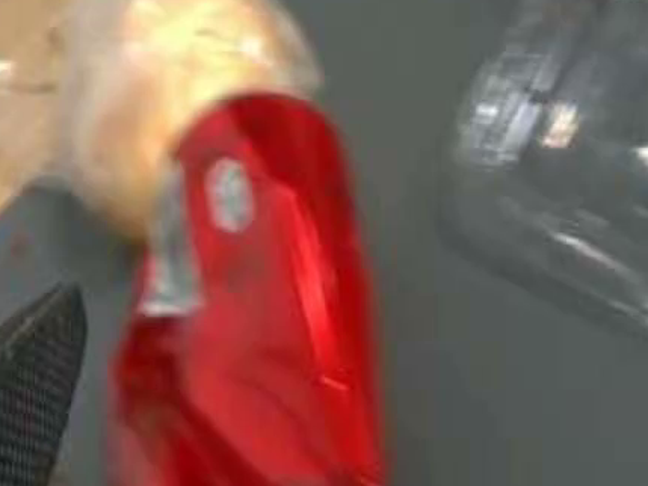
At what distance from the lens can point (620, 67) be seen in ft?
0.761

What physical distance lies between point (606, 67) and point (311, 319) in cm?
12.0

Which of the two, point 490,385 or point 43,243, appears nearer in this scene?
point 490,385

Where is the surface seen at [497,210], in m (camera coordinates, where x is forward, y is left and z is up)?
(0.225, -0.053, 0.008)

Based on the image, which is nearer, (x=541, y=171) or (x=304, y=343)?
(x=304, y=343)

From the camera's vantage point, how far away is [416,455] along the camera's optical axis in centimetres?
20.3

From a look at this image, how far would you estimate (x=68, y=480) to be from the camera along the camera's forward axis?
0.238m

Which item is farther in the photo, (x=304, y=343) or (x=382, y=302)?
(x=382, y=302)

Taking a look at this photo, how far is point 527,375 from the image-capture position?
0.203 m

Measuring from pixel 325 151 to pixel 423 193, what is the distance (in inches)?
1.97

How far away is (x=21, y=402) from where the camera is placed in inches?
3.82

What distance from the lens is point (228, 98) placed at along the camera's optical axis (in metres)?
0.223

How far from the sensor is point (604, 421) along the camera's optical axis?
0.624 feet

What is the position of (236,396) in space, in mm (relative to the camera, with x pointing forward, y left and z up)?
(182, 22, -28)

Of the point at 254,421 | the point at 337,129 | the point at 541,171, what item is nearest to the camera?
the point at 254,421

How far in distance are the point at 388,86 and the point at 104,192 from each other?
108 mm

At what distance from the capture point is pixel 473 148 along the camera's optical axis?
0.806 feet

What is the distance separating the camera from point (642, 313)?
0.197 m

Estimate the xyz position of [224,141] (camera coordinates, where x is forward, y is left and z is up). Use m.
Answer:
(0.218, 0.030, 0.023)

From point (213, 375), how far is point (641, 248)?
120 millimetres

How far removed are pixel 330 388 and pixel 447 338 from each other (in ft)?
0.182

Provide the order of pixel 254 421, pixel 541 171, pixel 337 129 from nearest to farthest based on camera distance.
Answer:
pixel 254 421
pixel 541 171
pixel 337 129

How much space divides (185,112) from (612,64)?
0.136 m
